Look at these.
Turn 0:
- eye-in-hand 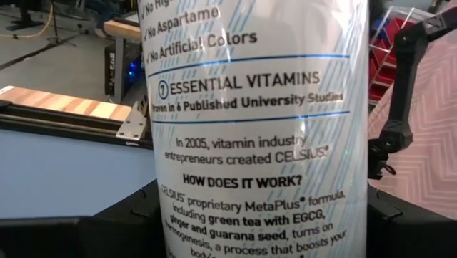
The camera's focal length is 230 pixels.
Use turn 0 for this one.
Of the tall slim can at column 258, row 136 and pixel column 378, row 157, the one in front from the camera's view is the tall slim can at column 258, row 136.
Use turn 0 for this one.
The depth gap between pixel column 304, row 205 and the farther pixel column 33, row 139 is 16.8 inches.
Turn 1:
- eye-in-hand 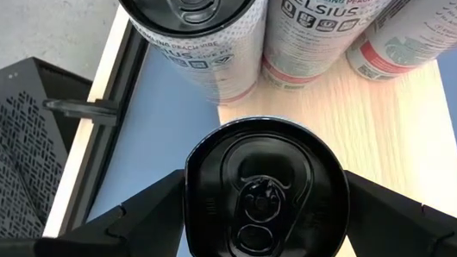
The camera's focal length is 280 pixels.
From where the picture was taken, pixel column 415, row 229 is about 2.4 inches away.
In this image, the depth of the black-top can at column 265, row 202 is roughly 3.6 inches.
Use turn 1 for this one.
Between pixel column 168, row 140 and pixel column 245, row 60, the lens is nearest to pixel column 245, row 60.
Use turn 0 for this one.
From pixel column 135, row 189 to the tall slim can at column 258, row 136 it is 17.7 inches.
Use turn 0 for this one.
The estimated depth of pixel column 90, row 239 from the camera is 1.5 inches.
